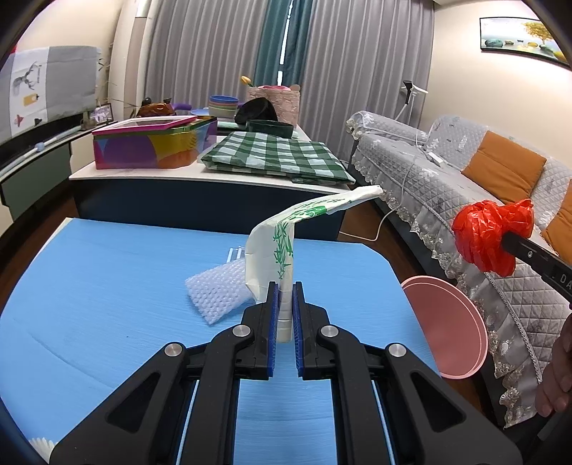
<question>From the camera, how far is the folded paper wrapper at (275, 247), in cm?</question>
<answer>Roughly 12.4 cm from the viewpoint.</answer>
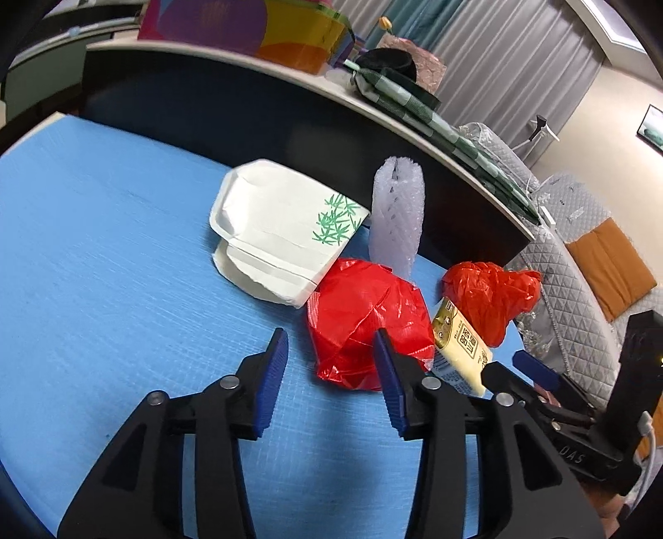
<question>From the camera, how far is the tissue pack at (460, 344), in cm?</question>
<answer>Roughly 16.4 cm from the viewpoint.</answer>
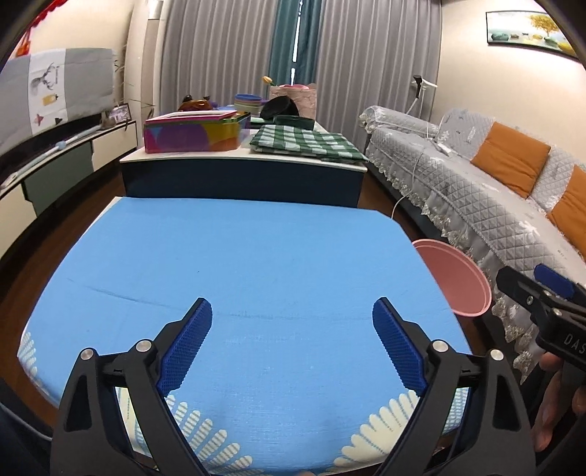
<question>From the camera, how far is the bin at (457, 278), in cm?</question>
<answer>Roughly 48.7 cm from the viewpoint.</answer>
